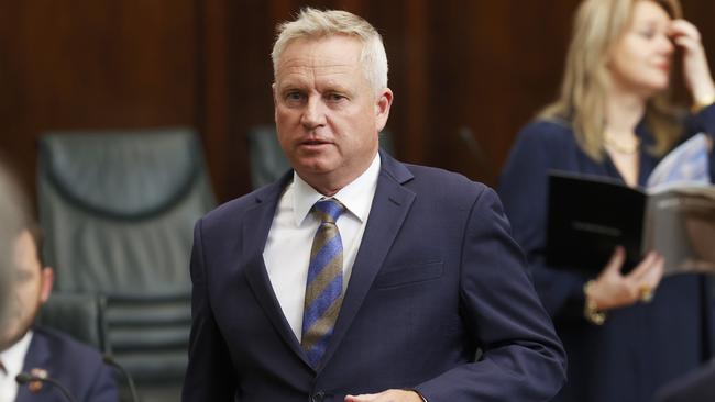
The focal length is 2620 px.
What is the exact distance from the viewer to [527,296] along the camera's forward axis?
3.57 meters

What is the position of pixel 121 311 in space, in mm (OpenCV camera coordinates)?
(-682, 319, 7578)

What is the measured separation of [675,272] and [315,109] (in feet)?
9.42

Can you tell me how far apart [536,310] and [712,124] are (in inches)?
116

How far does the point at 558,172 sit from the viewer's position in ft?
20.5

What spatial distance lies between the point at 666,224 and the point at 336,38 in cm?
268

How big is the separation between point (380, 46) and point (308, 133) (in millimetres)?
178

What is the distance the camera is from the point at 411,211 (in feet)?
11.9

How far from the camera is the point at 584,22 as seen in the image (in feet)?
22.0

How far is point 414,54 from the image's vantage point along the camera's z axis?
9539 millimetres

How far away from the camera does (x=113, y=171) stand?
8.05 metres

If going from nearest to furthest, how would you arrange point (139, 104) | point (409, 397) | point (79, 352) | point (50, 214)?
1. point (409, 397)
2. point (79, 352)
3. point (50, 214)
4. point (139, 104)

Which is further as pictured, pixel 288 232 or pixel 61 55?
pixel 61 55

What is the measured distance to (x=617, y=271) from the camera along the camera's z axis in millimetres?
6160

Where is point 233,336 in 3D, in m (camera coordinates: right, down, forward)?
(-0.17, 0.19, 3.60)

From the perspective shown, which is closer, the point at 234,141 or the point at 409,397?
the point at 409,397

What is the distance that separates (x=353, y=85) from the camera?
11.6 ft

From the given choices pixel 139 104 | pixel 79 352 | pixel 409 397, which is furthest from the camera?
pixel 139 104

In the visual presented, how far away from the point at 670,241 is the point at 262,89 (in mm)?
3602

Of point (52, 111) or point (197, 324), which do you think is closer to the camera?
point (197, 324)

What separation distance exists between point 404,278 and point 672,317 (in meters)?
2.91

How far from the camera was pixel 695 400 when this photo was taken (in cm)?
153

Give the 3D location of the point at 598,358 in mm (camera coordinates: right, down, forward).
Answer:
(581, 380, 6312)
